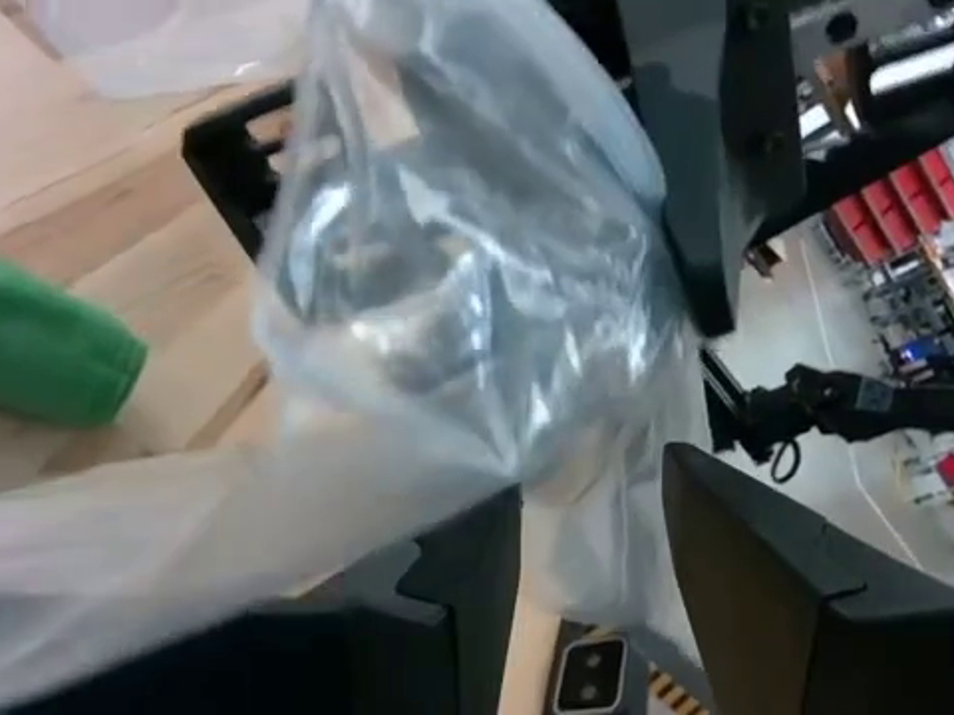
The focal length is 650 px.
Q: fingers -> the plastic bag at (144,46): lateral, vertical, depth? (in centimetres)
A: Left 23.1 cm, up 10.0 cm, forward 29.6 cm.
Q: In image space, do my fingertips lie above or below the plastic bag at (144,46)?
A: Below.
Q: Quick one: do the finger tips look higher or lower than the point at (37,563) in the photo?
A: Higher.
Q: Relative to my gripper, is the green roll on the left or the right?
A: Left.
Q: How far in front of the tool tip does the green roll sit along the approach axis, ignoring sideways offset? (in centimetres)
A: 10.3 cm.
